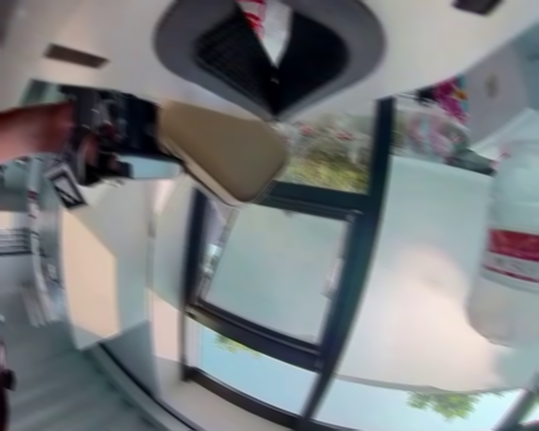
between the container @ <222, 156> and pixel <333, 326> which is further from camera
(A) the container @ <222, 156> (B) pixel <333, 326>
(B)
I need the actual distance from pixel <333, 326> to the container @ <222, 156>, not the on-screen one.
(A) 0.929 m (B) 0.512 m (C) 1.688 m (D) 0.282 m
(A)
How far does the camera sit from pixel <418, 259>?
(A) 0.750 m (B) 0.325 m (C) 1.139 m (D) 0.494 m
(A)
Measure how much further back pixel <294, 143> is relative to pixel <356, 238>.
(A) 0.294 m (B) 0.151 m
(A)
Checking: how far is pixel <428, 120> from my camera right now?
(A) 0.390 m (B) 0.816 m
(B)
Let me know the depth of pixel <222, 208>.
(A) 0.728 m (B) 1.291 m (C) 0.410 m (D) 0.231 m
(B)
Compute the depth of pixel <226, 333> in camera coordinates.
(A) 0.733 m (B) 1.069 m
(B)
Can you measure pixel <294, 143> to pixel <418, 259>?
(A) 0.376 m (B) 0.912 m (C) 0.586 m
(B)
